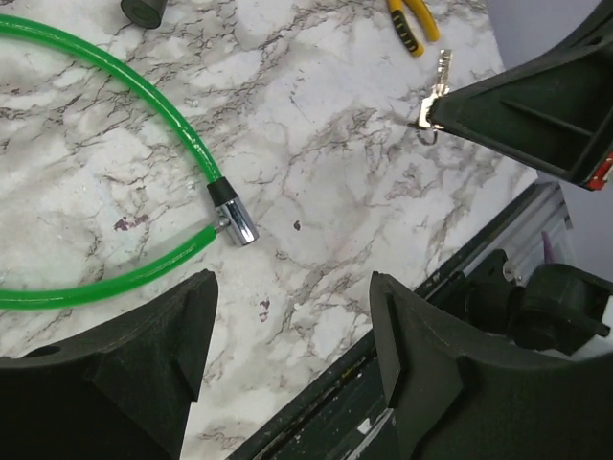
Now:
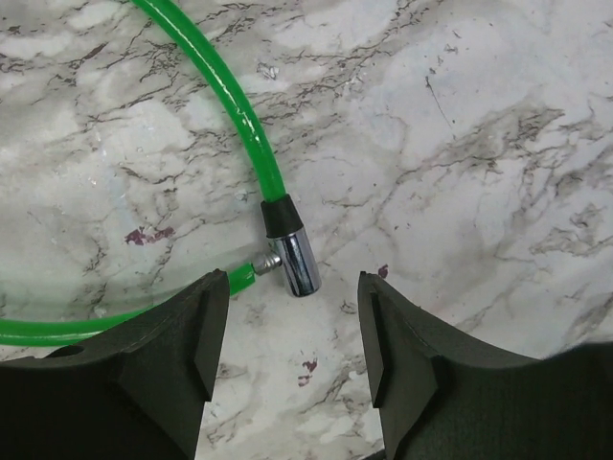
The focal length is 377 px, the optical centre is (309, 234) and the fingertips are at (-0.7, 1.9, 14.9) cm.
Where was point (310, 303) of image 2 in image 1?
[254, 254]
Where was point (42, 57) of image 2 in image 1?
[37, 107]
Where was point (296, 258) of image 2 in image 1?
[238, 217]
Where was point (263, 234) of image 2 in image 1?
[212, 207]
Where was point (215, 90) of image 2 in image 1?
[163, 115]
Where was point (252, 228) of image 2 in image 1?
[203, 207]
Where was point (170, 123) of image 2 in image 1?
[133, 142]
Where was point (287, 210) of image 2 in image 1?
[225, 186]
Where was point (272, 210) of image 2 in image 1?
[215, 187]
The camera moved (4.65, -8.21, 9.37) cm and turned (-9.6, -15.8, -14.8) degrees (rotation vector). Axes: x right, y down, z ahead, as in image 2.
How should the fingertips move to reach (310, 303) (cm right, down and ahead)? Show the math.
In image 1: (254, 254)
Lens distortion: small
Without the rotation = (254, 254) rotated by (9.6, 15.8, 14.8) degrees = (363, 190)
Parallax in y = 190 - 303 = -113 px
Pixels from centre = 190 - 234 = -44 px
Depth = (focal length * move down - pixels from centre * move ahead) / parallax = (377 * (-8.21) - (-44) * 9.37) / (-113) = (-3095.17 - (-412.28)) / (-113) = -2682.89 / (-113) = 23.7 cm
Right of the camera = (x - centre x) * depth / focal length = (310 - 309) * 23.7 / 377 = 0.1 cm
Down from the camera = (y - centre y) * depth / focal length = (303 - 234) * 23.7 / 377 = 4.3 cm
Offset = (right, down, depth) - fingertips = (0.1, 4.3, 23.7) - (-0.7, 1.9, 14.9) = (0.8, 2.4, 8.8) cm
Between the fingers? no
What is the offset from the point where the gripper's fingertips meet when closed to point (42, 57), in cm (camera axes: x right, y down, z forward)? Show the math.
In image 1: (37, 107)
Lens distortion: small
Without the rotation = (37, 107) rotated by (9.6, 15.8, 14.8) degrees = (201, 4)
Parallax in x = 201 - 42 = 159 px
Pixels from centre = 201 - 309 = -108 px
Depth = (focal length * move right - pixels from centre * move ahead) / parallax = (377 * 4.65 - (-108) * 9.37) / 159 = (1753.05 - (-1011.96)) / 159 = 2765.01 / 159 = 17.4 cm
Right of the camera ~ -12.5 cm
Down from the camera ~ -8.3 cm
Offset = (right, down, depth) - fingertips = (-12.5, -8.3, 17.4) - (-0.7, 1.9, 14.9) = (-11.8, -10.2, 2.5) cm
Between the fingers? no
